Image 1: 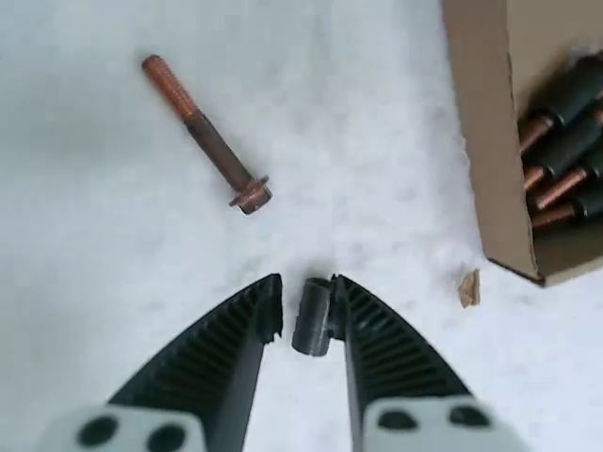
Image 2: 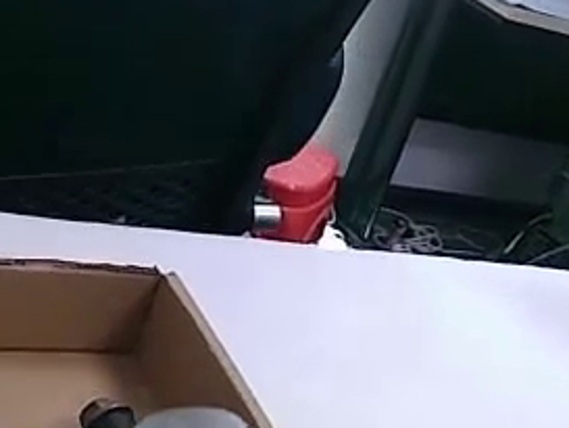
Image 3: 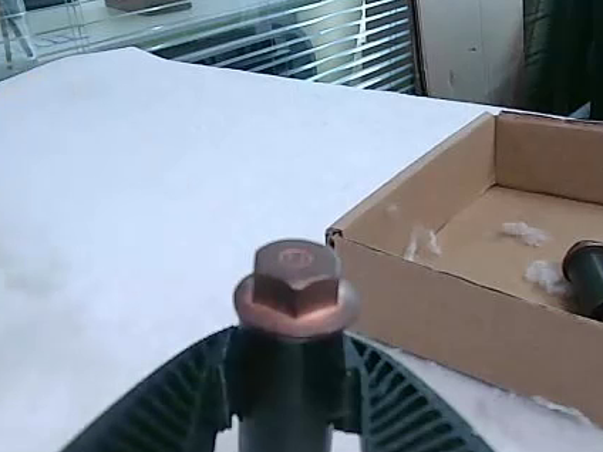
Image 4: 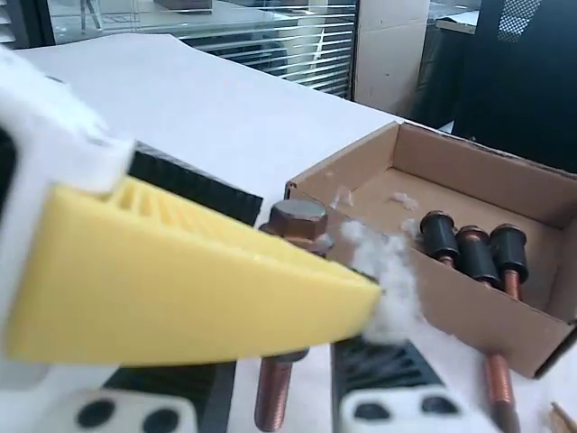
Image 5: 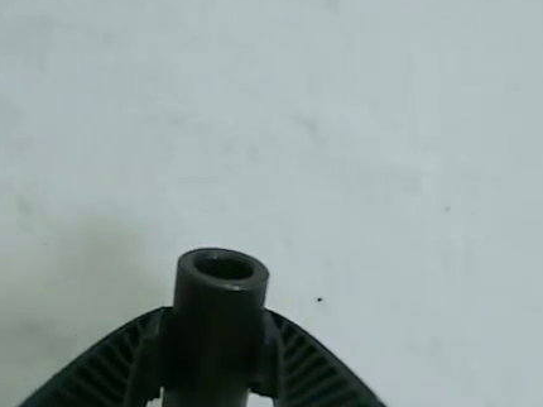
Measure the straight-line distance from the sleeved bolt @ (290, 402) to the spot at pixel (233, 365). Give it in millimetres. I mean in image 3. approx 13 millimetres
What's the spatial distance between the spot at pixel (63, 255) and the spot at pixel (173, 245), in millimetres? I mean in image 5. Approximately 31 millimetres.
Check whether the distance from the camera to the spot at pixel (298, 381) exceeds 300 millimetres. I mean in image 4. no
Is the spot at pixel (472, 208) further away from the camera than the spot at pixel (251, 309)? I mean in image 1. yes
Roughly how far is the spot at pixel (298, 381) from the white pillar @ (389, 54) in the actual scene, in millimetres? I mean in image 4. It comes to 1249 millimetres.
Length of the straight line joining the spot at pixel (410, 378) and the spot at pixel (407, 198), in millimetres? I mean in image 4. About 239 millimetres.
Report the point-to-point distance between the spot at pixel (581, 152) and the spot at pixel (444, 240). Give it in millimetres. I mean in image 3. Looks like 86 millimetres.
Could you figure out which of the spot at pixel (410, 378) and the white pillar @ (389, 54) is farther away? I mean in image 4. The white pillar @ (389, 54), it's more distant.
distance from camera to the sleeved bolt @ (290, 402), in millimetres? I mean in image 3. 113 millimetres or so.
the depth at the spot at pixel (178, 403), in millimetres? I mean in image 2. Roughly 365 millimetres.
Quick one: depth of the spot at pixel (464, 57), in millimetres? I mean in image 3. About 1292 millimetres from the camera.
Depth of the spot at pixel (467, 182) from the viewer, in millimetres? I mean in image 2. About 2795 millimetres.
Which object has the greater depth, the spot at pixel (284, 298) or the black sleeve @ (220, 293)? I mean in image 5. That would be the spot at pixel (284, 298).
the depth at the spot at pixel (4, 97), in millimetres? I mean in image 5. Maybe 164 millimetres.
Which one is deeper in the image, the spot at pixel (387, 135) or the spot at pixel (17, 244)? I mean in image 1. The spot at pixel (387, 135) is the more distant one.
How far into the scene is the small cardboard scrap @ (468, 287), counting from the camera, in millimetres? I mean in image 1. The small cardboard scrap @ (468, 287) sits about 232 millimetres away.
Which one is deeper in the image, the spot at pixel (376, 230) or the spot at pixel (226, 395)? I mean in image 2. That would be the spot at pixel (376, 230).
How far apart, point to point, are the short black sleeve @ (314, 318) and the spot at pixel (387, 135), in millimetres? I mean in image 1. 95 millimetres or so.
